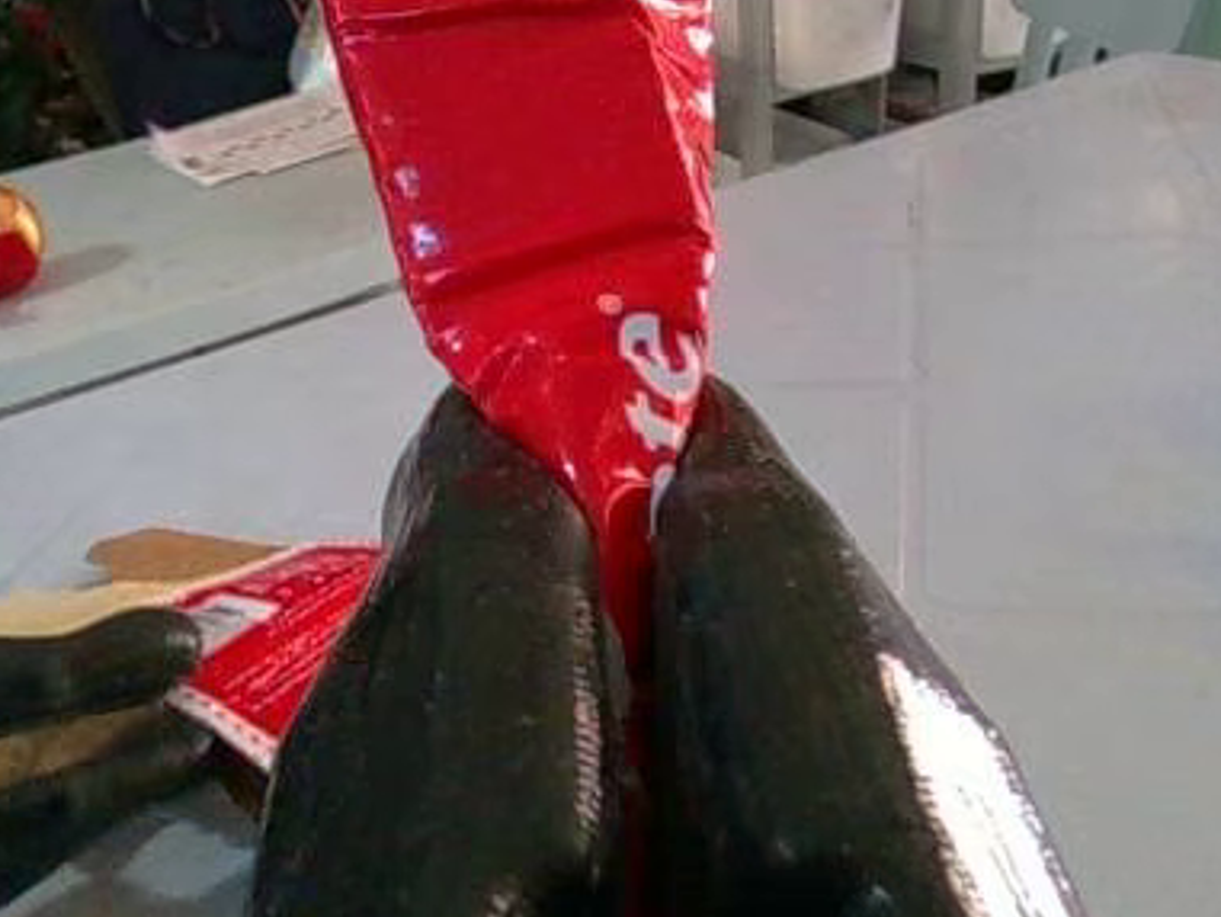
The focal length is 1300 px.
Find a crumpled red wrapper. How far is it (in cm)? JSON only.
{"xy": [536, 200], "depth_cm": 8.8}
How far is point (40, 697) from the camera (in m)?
0.215
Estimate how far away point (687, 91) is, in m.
0.093
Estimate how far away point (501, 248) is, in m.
0.087
